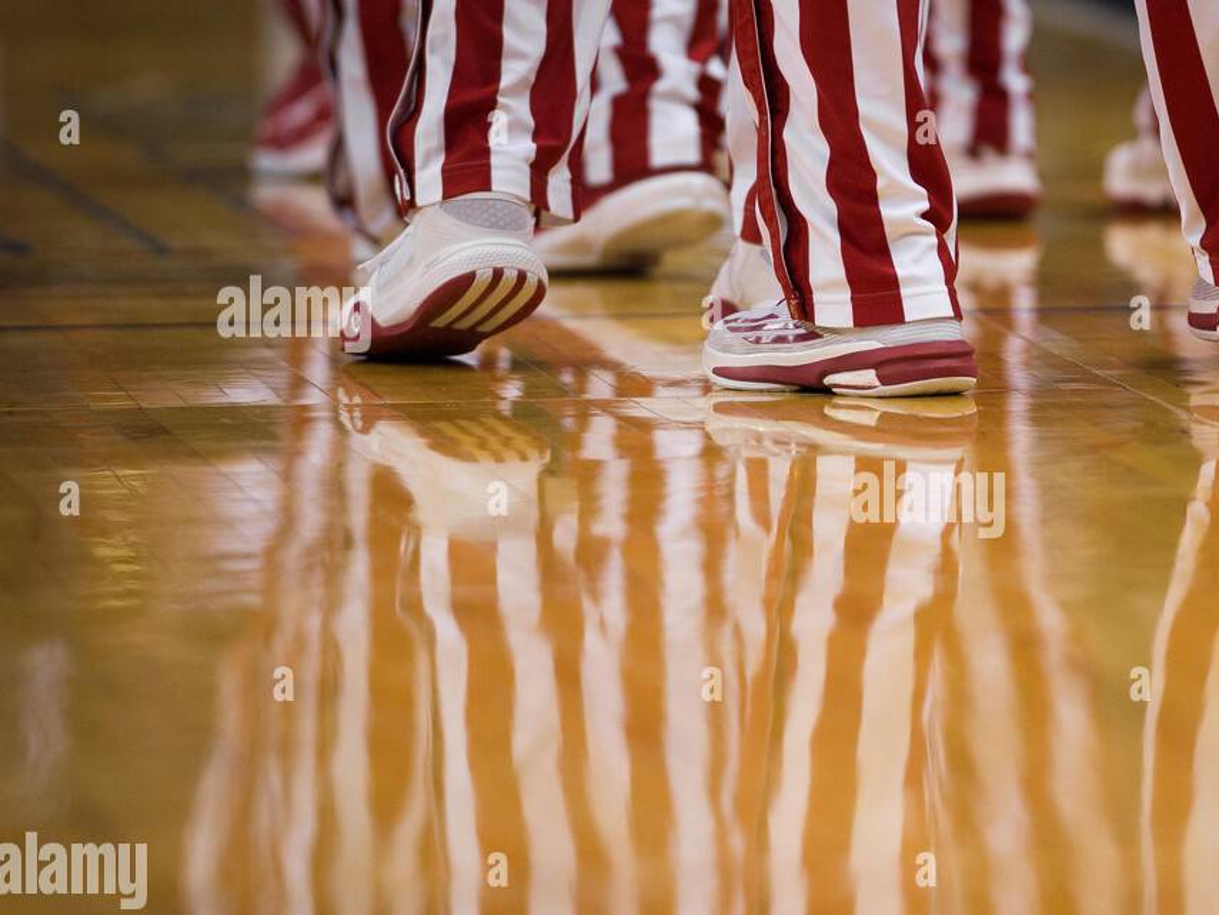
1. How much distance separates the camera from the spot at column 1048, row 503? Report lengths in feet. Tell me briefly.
Approximately 9.8 feet.
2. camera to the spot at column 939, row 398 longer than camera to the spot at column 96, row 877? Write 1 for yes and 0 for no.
1
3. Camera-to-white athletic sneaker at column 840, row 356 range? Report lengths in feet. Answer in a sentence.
It's about 11.0 feet away.
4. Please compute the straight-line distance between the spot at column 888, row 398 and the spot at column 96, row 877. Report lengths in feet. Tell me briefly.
Roughly 3.6 feet in a straight line.
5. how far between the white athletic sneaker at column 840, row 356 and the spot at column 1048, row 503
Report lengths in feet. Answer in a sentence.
I'd say 1.3 feet.
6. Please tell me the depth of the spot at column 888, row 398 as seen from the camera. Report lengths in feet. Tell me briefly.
Close to 11.0 feet.
